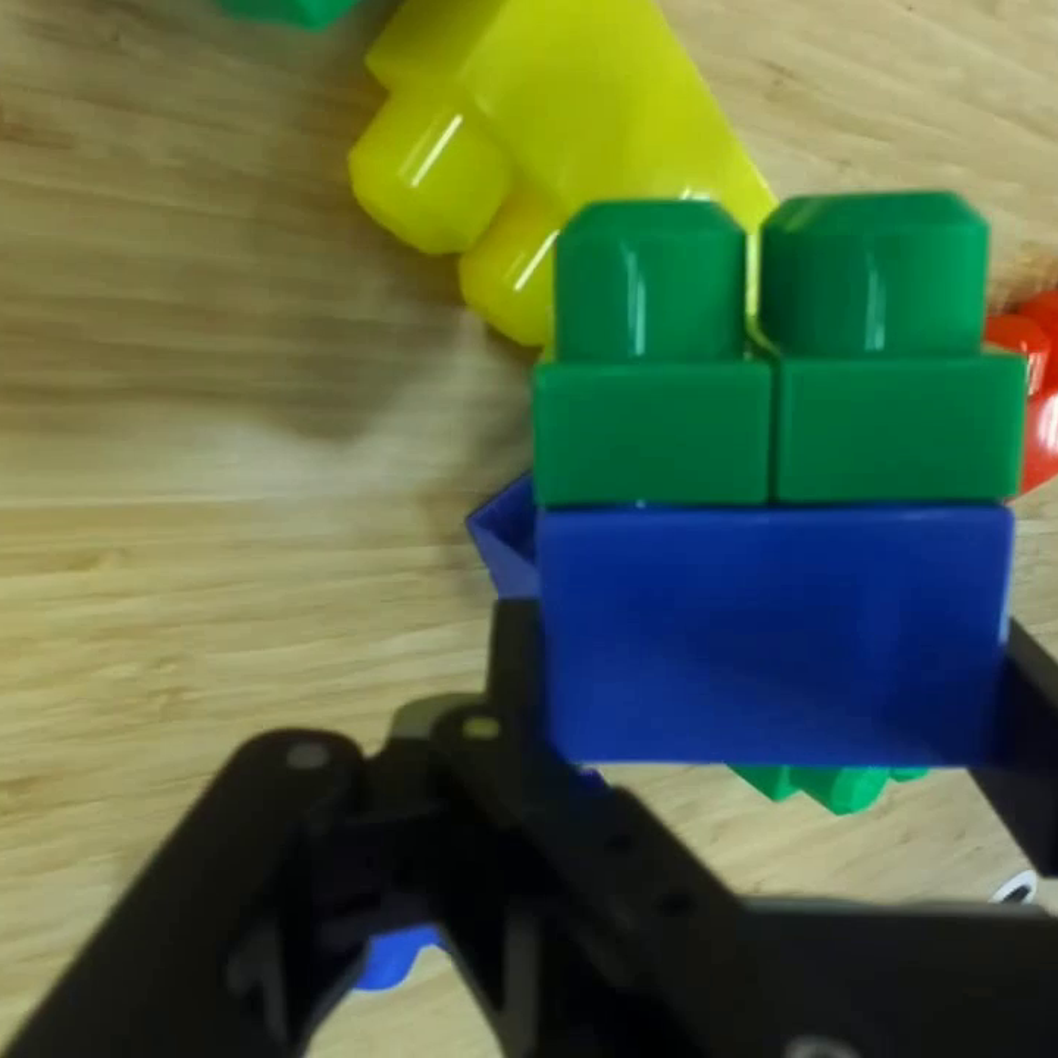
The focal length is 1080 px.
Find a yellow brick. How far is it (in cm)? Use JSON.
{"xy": [598, 103], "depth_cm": 18.5}
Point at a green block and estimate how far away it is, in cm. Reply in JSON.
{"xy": [892, 428], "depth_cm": 14.2}
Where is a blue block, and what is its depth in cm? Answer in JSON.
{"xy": [775, 634], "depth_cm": 14.9}
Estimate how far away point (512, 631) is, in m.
0.149
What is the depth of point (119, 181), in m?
0.175
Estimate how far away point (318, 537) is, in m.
0.228
